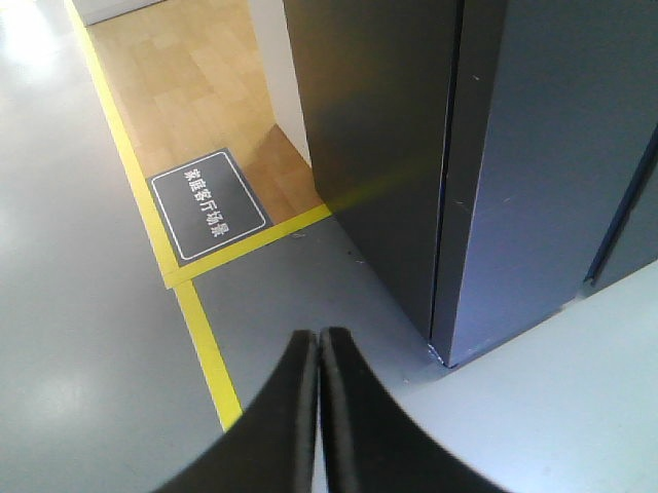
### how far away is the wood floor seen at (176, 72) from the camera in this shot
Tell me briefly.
1.93 m.

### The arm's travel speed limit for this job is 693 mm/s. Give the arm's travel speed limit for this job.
693 mm/s

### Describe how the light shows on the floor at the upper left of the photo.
There is a bright, washed-out glare reflecting off the floor there.

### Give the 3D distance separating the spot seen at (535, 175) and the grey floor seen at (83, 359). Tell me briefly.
Just about 1.12 m.

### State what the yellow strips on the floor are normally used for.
marking out floor areas

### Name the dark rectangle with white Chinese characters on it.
a floor sign

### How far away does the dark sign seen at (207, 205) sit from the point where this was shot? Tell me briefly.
About 1.51 m from the camera.

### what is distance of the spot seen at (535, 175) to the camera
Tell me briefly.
Close to 0.71 m.

